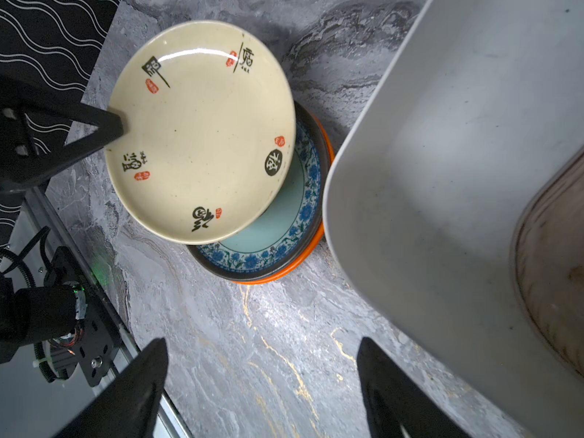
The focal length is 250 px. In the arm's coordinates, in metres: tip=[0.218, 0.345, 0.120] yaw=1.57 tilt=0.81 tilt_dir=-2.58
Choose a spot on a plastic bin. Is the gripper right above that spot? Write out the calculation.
Plastic bin: pixel (416, 189)
Going straight down, the gripper lands at: (330, 305)
Error right in the picture ≈ 0.066 m
Error up in the picture ≈ 0.076 m
Picture right, in the arm's axes = (cos(yaw), sin(yaw)) = (cos(1.57), sin(1.57)) = (0.001, 1.000)
Picture up, in the arm's axes = (-sin(yaw), cos(yaw)) = (-1.000, 0.001)
Move = error right * picture right + error up * picture up = 0.066 * (0.001, 1.000) + 0.076 * (-1.000, 0.001) = (-0.076, 0.066) m
Goal = tip + move = (0.218, 0.345) + (-0.076, 0.066) = (0.142, 0.411) m
Distance to move = sqrt((-0.076)^2 + 0.066^2) = 0.101 m
Lined up (within 0.02 m)? 0.101 >= 0.02, so no
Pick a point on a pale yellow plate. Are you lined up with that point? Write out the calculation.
Pale yellow plate: pixel (199, 131)
Going straight down, the gripper lands at: (330, 305)
Error right in the picture ≈ -0.079 m
Error up in the picture ≈ 0.127 m
Picture right, in the arm's axes = (cos(yaw), sin(yaw)) = (cos(1.57), sin(1.57)) = (0.001, 1.000)
Picture up, in the arm's axes = (-sin(yaw), cos(yaw)) = (-1.000, 0.001)
Move = error right * picture right + error up * picture up = -0.079 * (0.001, 1.000) + 0.127 * (-1.000, 0.001) = (-0.127, -0.079) m
Goal = tip + move = (0.218, 0.345) + (-0.127, -0.079) = (0.091, 0.266) m
Distance to move = sqrt((-0.127)^2 + (-0.079)^2) = 0.150 m
Lined up (within 0.02 m)? 0.150 >= 0.02, so no
